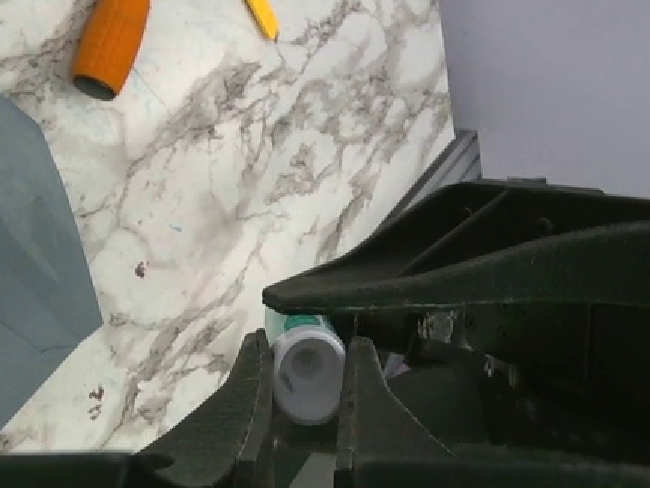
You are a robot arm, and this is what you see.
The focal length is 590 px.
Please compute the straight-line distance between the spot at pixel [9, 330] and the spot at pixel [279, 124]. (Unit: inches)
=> Approximately 9.6 in.
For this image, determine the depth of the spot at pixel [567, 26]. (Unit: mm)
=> It's about 618 mm away.
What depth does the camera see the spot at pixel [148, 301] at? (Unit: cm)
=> I'd estimate 38.1 cm.
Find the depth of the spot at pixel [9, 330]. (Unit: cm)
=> About 30.6 cm.
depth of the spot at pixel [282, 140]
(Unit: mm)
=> 465 mm, roughly.
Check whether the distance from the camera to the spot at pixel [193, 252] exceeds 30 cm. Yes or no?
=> Yes.
